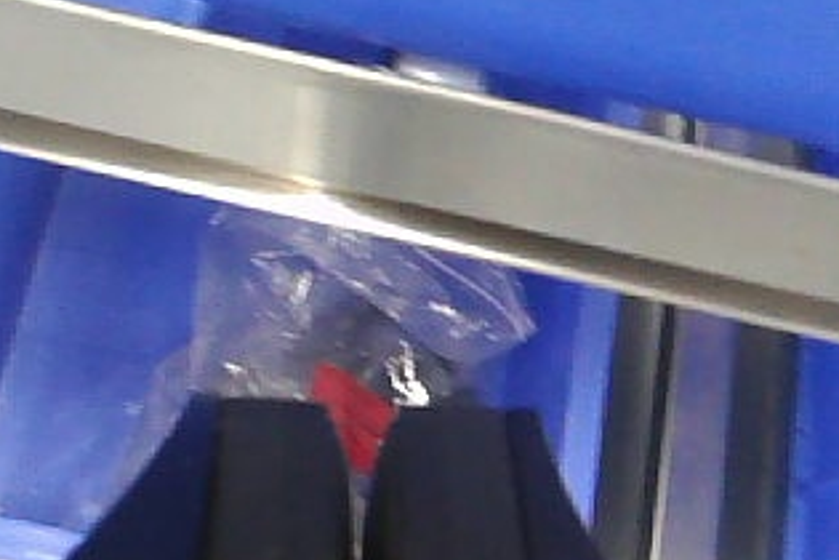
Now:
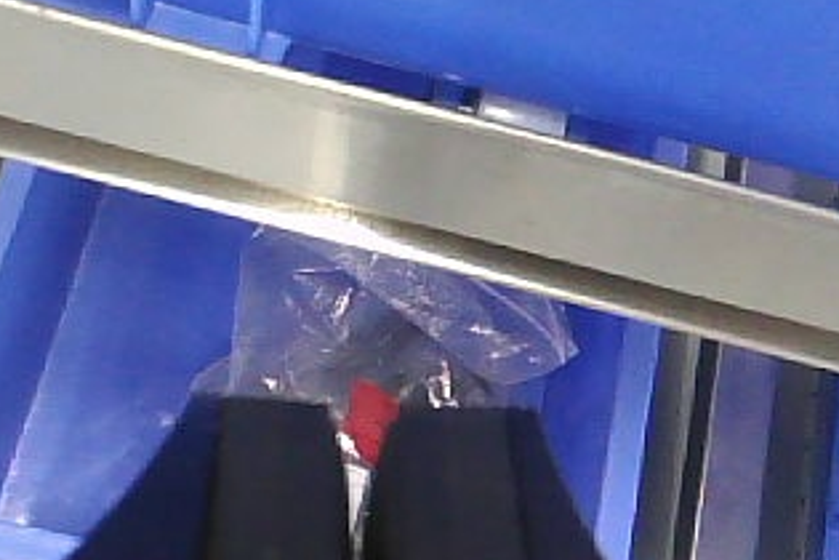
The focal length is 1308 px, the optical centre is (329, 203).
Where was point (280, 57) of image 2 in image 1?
[196, 20]
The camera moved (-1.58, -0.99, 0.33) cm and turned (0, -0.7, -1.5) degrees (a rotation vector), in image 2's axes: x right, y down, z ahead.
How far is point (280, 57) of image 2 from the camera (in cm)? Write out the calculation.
Match in image 1: (196, 20)
Lens distortion: small
With the camera's turn undone = (196, 20) rotated by (0, 0.7, 1.5) degrees = (217, 17)
Disparity in x = 217 - 280 = -63 px
Pixels from centre = 217 - 329 = -112 px
Depth = (focal length * move right - pixels from centre * move ahead) / disparity = (1308 * (-1.58) - (-112) * 0.33) / (-63) = (-2066.64 - (-36.96)) / (-63) = -2029.68 / (-63) = 32.2 cm
